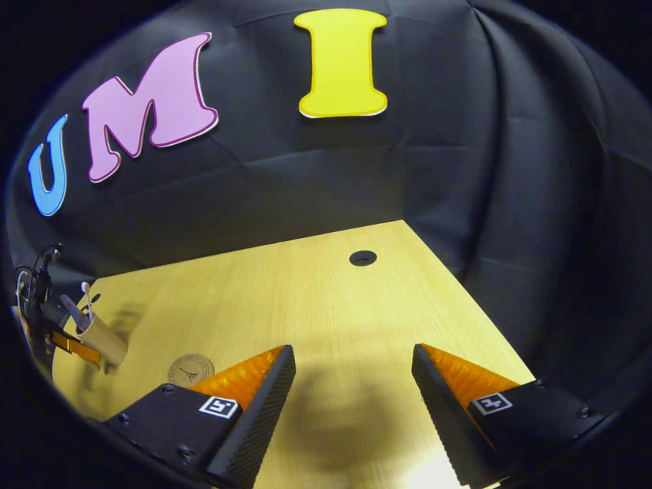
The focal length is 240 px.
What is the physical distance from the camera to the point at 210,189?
17.63 inches

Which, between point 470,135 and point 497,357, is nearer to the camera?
point 497,357

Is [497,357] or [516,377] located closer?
[516,377]

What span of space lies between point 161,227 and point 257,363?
52.7 cm

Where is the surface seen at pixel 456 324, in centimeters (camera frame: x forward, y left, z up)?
(25.9, -17.1, -12.1)

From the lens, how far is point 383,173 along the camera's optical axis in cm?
48.2

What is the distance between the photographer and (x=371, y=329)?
0.946ft

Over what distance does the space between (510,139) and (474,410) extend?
0.559 meters

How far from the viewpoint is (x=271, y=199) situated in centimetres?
49.4

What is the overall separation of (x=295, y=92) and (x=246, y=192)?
0.826 ft

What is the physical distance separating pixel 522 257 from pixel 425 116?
0.429m

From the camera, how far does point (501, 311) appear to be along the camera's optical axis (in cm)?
49.4

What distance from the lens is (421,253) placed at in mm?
430

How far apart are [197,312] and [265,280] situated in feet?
0.497

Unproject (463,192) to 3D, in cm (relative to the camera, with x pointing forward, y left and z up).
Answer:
(48.6, -32.9, 14.4)

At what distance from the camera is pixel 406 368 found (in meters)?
0.222

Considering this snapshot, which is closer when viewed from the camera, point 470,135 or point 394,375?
point 394,375

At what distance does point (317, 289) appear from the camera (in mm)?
388

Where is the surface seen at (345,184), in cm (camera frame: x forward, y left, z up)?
(49.4, -4.0, 14.7)

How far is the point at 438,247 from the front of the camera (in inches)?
22.91

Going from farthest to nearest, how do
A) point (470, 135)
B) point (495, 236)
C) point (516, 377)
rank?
point (495, 236)
point (470, 135)
point (516, 377)

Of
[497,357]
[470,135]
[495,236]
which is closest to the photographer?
[497,357]

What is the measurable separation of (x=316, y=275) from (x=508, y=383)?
374 millimetres
